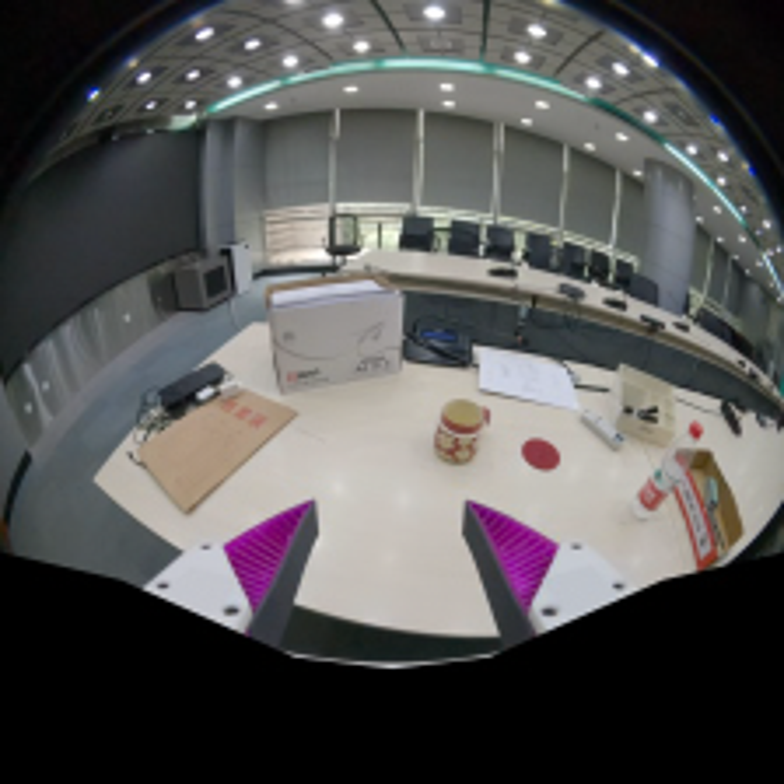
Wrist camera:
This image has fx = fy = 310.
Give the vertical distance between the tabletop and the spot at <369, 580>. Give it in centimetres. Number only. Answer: 0.0
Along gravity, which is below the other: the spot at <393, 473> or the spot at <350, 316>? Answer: spot at <393, 473>
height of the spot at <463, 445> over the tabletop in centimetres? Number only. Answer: 5.1
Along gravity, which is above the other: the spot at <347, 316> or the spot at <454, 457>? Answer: spot at <347, 316>
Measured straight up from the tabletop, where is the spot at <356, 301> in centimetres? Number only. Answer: 21.3
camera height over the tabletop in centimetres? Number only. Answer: 42.8
